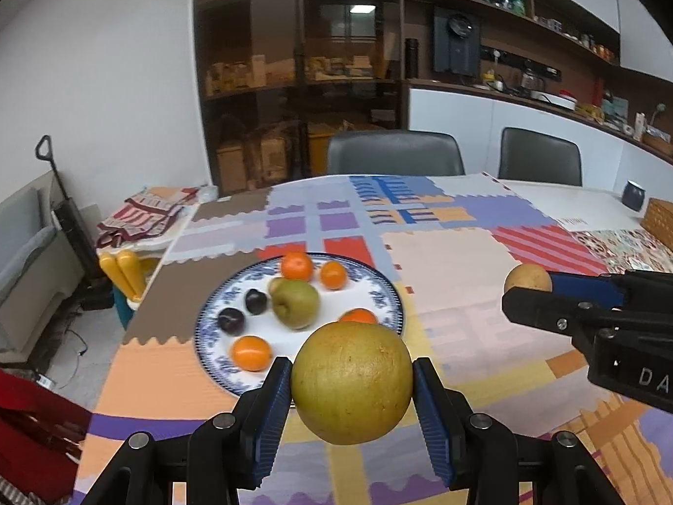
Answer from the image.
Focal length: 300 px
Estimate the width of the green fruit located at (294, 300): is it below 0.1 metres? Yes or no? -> Yes.
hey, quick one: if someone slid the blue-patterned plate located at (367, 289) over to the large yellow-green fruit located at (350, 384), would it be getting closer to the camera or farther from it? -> Closer.
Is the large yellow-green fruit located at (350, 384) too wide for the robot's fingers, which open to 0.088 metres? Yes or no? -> No.
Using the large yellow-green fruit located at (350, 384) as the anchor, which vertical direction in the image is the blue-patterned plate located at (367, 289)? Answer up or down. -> Up.
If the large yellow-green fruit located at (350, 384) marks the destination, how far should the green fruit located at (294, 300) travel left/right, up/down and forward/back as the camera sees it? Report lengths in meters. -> Right: 0.053 metres, down: 0.021 metres, back: 0.178 metres.
